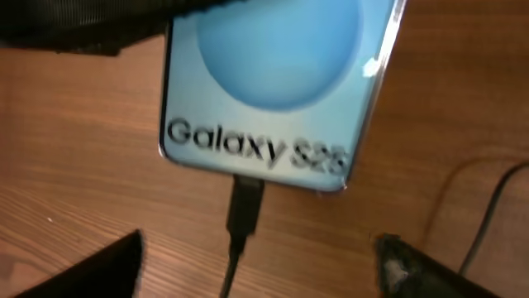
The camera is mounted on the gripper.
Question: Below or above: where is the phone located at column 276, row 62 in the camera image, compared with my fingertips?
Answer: above

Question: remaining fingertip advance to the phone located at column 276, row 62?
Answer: about 0.012 m

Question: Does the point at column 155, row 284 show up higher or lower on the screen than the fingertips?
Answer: lower

